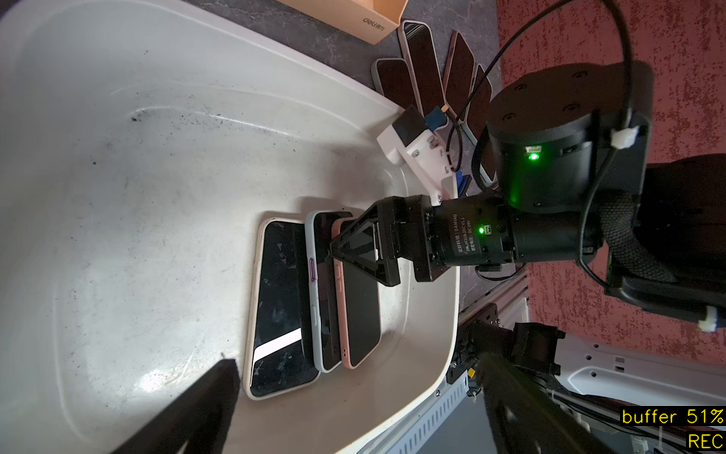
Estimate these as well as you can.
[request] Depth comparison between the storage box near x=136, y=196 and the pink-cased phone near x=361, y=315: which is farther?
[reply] the pink-cased phone
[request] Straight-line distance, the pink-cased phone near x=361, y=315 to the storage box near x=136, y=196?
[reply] 0.220 m
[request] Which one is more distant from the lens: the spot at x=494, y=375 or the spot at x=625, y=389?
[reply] the spot at x=625, y=389
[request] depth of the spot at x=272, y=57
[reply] 0.179 m
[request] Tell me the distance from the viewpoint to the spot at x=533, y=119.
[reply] 0.132 m
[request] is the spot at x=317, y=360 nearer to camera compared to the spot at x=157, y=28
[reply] no
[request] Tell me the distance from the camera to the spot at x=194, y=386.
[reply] 0.077 m
